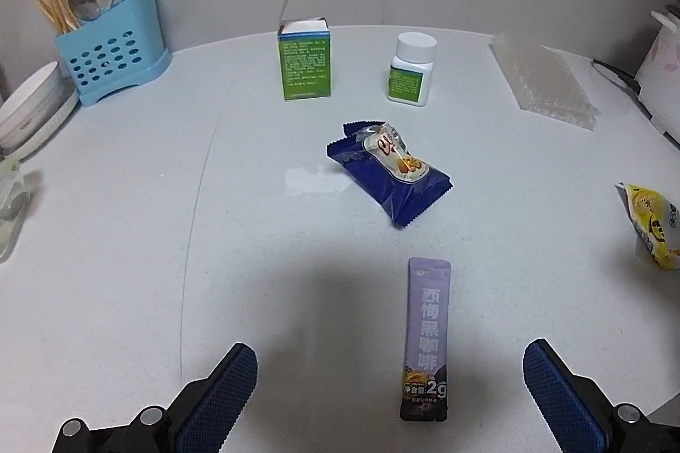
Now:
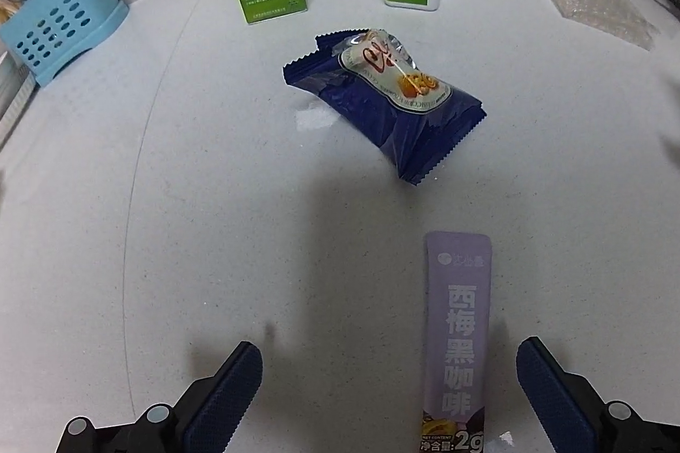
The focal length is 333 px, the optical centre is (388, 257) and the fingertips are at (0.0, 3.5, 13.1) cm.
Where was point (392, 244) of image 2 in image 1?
[387, 264]
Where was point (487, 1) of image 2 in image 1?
[463, 97]
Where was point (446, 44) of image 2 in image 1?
[429, 133]
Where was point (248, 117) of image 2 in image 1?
[291, 173]
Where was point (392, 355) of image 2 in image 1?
[386, 331]
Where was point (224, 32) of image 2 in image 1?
[267, 103]
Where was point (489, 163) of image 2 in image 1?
[452, 217]
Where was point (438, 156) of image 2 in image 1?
[418, 211]
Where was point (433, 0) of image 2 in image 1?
[422, 99]
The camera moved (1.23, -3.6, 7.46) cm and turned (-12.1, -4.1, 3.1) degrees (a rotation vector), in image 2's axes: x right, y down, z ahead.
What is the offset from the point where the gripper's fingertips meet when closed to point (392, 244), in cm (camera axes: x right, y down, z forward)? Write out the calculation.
Same point in image 1: (387, 264)
Lens distortion: small
Without the rotation = (387, 264) rotated by (12.1, 4.1, -3.1) degrees = (410, 192)
Disparity in y = 192 − 244 = -52 px
Pixels from centre = 192 − 257 = -65 px
Depth = (focal length × move down − pixels from centre × move ahead) ÷ disparity = (333 × (-3.6) − (-65) × 7.46) ÷ (-52) = (-1198.8 − (-484.9)) ÷ (-52) = -713.9 ÷ (-52) = 13.7 cm
Right of the camera = (x − centre x) × depth ÷ focal length = (392 − 388) × 13.7 ÷ 333 = 0.2 cm
Down from the camera = (y − centre y) × depth ÷ focal length = (244 − 257) × 13.7 ÷ 333 = -0.5 cm
From the fingertips = (right, down, depth) − fingertips = (0.2, -0.5, 13.7) − (0.0, 3.5, 13.1) = (0.2, -4.0, 0.6) cm
Would closing now pinch that exact spot? no
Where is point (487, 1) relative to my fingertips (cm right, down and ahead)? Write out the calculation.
Same point in image 1: (463, 97)
Lens distortion: too large to triangulate
Estimated depth ≈ 19.7 cm
Right of the camera ≈ 7.8 cm
Down from the camera ≈ -20.2 cm
From the fingertips = (right, down, depth) − fingertips = (7.8, -20.2, 19.7) − (0.0, 3.5, 13.1) = (7.8, -23.7, 6.6) cm
Would closing now pinch that exact spot? no
